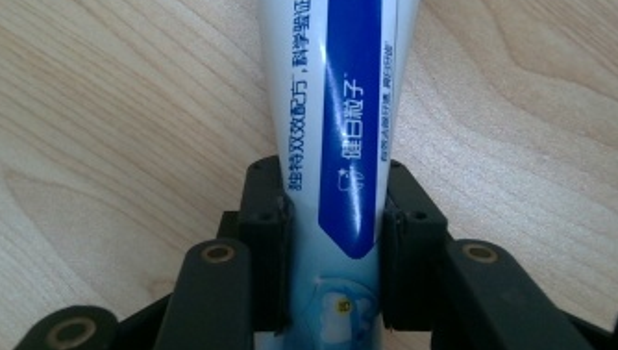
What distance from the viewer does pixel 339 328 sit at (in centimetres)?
7.7

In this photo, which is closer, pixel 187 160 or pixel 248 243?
pixel 248 243

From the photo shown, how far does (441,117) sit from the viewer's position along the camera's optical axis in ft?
0.403

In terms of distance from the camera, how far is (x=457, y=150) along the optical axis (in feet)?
0.403

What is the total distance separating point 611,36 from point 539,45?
0.022 meters

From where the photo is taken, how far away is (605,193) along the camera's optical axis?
12.3 cm

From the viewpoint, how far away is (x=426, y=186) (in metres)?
0.123

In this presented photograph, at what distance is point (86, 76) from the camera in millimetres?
121

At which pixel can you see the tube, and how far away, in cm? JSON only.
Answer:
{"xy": [341, 82], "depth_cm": 7.5}

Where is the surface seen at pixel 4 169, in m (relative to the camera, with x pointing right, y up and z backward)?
(-0.095, 0.002, -0.120)

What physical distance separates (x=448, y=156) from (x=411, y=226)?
57 mm

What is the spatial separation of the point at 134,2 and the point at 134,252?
0.255 feet

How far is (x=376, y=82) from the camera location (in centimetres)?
7.6

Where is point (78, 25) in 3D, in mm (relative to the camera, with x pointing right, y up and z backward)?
(-72, 47, -121)

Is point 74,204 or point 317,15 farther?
point 74,204

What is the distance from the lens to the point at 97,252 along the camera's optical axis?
0.394 ft
